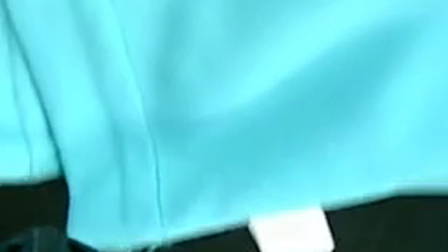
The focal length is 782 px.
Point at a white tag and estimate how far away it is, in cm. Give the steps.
Pixel: (292, 237)
Edges: (257, 247), (329, 227)
Apparent size = sqrt((329 - 257)**2 + (247 - 227)**2) = 75 px
Physical size ~ 1.7 cm
Depth = focal length * physical size / apparent size = 782 * 1.7 / 75 = 17.7 cm
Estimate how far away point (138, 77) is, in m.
0.17
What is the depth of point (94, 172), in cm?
17.4
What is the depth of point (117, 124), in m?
0.17
